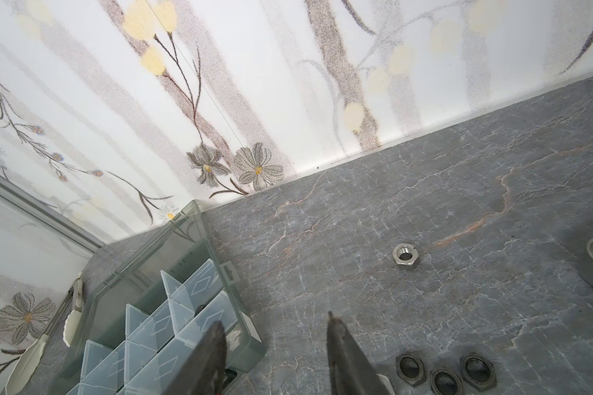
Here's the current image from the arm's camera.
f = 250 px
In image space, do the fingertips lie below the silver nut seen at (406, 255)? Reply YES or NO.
YES

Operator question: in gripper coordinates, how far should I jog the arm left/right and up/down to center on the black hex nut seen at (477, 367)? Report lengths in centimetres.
Right: 15.6 centimetres and down: 11.1 centimetres

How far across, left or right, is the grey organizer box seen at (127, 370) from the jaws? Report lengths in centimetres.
Left: 17.5 centimetres

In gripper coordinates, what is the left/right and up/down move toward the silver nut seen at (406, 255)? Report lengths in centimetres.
Right: 14.8 centimetres and down: 9.5 centimetres

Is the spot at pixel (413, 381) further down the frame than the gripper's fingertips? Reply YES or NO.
YES

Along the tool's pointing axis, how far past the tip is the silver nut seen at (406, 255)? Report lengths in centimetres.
15.4 centimetres

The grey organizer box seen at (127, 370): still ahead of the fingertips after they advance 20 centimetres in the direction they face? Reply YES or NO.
NO

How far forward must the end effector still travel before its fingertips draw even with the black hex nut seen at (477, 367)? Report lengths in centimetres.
5.0 centimetres

